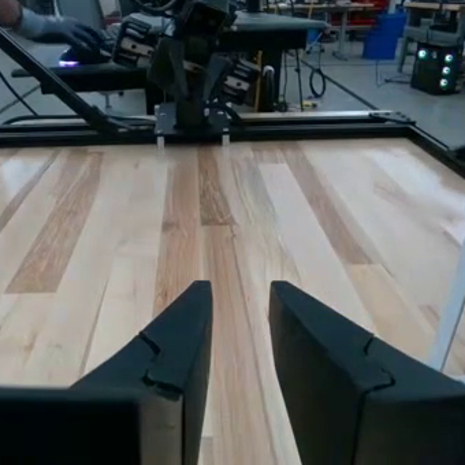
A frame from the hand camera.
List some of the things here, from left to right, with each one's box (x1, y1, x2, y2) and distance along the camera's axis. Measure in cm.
blue bin: [362, 12, 406, 60], 479.2 cm
black computer tower: [410, 44, 461, 94], 428.9 cm

